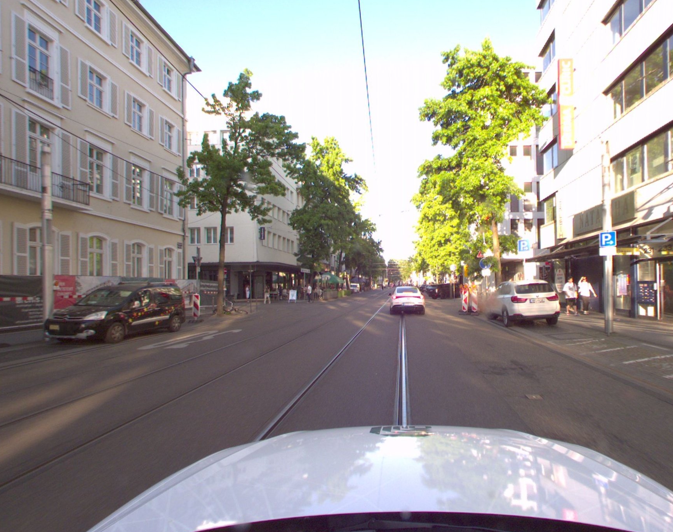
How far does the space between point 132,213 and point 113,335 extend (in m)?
11.2

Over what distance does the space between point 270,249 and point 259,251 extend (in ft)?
10.4

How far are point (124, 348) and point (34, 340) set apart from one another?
389 cm

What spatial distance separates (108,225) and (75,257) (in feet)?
7.94

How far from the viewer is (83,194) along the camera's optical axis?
18.8 metres

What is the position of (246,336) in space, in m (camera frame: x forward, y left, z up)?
(12.34, 2.68, -2.19)

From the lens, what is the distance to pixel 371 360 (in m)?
7.65

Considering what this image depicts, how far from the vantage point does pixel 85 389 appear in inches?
252

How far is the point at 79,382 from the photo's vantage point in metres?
7.00

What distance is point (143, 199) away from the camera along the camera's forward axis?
2276cm

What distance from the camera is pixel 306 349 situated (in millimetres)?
9048

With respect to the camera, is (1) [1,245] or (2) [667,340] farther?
(1) [1,245]

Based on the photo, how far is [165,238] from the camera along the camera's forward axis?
2439 centimetres

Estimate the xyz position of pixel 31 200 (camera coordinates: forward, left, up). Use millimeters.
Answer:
(16172, 11051, 2347)

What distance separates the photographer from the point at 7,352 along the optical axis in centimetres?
1104

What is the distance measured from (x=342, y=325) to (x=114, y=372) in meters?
7.96

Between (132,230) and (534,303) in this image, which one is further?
(132,230)

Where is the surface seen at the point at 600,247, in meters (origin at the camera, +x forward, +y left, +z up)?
(9.80, -7.63, 0.54)

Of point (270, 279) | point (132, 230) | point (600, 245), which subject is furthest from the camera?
point (270, 279)

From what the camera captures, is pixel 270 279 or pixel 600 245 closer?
pixel 600 245

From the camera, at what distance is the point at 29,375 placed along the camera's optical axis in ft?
26.0

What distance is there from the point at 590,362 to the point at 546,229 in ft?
56.9

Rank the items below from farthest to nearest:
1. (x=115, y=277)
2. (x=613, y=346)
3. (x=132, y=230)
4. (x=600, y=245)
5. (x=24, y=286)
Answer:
(x=132, y=230)
(x=115, y=277)
(x=24, y=286)
(x=600, y=245)
(x=613, y=346)
